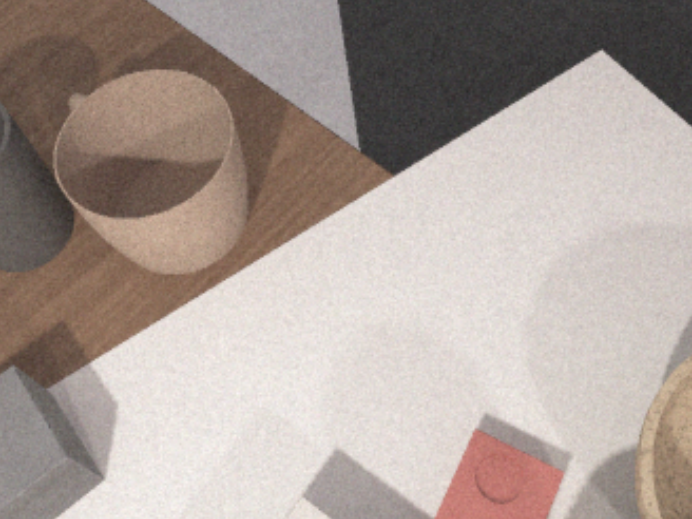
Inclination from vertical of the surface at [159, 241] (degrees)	3°
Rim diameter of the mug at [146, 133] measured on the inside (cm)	9.4 centimeters
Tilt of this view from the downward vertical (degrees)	27°
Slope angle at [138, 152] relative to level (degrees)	81°
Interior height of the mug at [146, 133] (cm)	7.3 centimeters
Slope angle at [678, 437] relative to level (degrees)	50°
